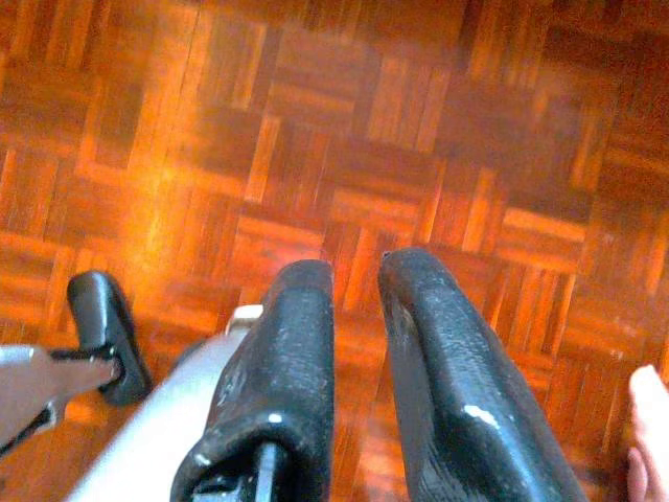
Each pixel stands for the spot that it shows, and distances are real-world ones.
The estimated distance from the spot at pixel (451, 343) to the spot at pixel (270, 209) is 60.5 cm.
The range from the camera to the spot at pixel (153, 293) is 65.1 cm.
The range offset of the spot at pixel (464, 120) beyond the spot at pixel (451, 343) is 59.4 cm.
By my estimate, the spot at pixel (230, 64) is 64.0 cm from the camera.
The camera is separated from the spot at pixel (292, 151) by 64.8 cm.
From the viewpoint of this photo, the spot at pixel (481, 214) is 66.0 cm away.
